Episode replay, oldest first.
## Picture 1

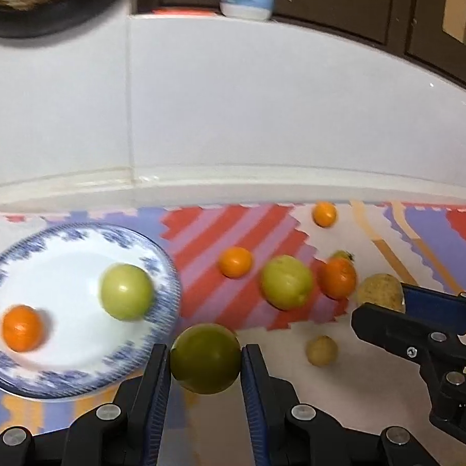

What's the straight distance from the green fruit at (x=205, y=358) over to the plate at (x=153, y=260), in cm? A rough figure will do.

22 cm

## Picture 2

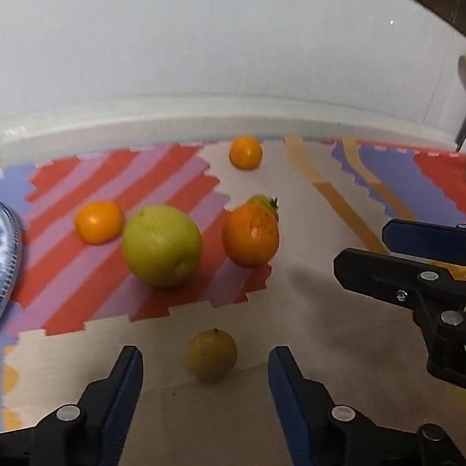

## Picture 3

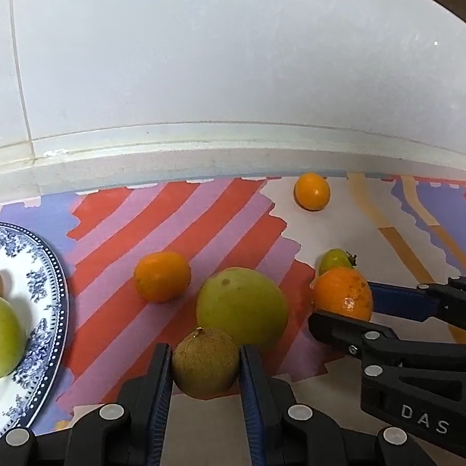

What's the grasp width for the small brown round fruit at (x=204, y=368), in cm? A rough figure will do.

2 cm

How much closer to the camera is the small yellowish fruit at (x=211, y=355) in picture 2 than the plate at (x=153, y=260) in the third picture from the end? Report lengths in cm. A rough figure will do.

17 cm

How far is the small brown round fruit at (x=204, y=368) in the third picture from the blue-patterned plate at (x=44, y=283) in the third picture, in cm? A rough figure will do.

14 cm

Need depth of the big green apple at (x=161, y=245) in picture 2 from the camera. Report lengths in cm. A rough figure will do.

17 cm

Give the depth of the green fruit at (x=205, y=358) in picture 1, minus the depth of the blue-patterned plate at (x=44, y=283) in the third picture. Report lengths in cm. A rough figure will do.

-8 cm

